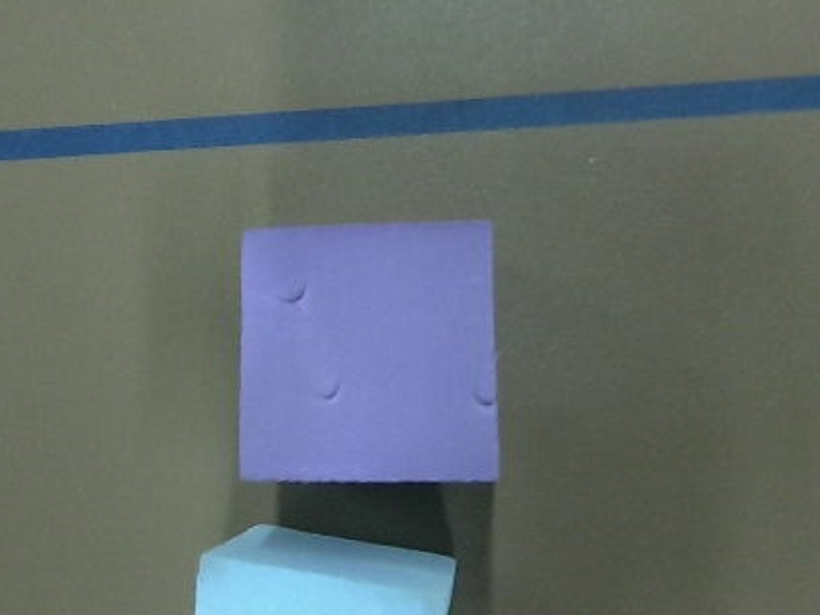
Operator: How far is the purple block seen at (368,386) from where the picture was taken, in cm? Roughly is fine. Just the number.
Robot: 21
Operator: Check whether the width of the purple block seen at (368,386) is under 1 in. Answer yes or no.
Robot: No
